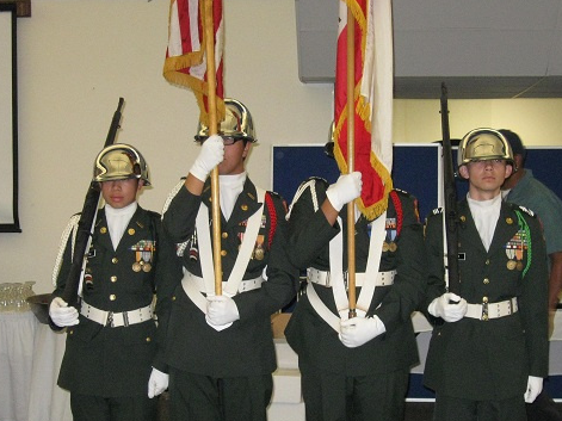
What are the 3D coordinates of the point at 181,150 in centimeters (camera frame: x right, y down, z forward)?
(-83, -50, 708)

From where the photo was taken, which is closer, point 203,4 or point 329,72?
point 203,4

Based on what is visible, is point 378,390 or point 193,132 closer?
point 378,390

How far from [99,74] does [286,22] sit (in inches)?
64.0

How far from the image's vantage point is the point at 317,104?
7065 millimetres

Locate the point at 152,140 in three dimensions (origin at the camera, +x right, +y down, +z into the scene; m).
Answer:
(-1.08, -0.59, 7.11)

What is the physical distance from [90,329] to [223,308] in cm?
62

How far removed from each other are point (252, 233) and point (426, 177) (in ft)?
10.8

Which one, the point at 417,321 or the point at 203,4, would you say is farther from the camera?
the point at 417,321

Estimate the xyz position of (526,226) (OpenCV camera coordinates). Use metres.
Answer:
(0.96, 0.06, 3.29)

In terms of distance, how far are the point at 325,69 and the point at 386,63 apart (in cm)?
324

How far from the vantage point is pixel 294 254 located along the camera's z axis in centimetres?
303

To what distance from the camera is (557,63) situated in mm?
6307

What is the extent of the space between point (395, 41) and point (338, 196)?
3.56 m

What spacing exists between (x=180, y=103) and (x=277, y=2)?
3.79 feet

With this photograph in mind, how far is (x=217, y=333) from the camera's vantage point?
10.2 feet

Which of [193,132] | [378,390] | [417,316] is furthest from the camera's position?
[193,132]

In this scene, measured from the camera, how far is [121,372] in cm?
318

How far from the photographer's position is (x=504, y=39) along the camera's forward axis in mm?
6226

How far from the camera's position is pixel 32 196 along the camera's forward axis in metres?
7.15

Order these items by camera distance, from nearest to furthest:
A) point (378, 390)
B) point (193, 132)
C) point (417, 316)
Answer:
point (378, 390) → point (417, 316) → point (193, 132)

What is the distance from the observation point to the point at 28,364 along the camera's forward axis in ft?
18.1

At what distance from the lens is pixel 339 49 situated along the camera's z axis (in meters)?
3.26
